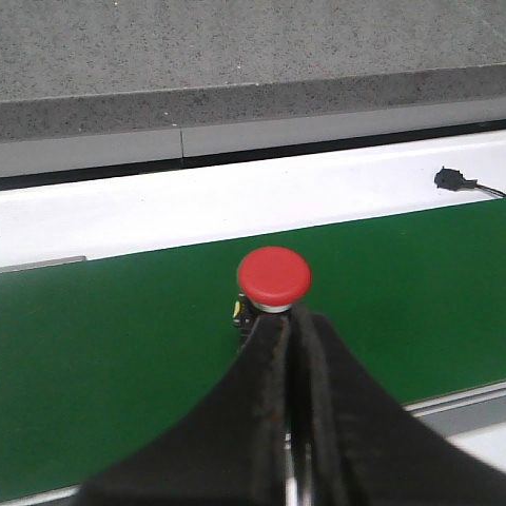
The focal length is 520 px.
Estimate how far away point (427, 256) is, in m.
0.381
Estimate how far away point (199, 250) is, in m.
0.373
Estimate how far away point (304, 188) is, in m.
0.532
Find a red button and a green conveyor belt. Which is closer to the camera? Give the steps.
Red button: at (273, 274), depth ~ 25.0 cm
Green conveyor belt: at (79, 358), depth ~ 31.0 cm
Comparison: 25.0 < 31.0
Closer to the camera: red button
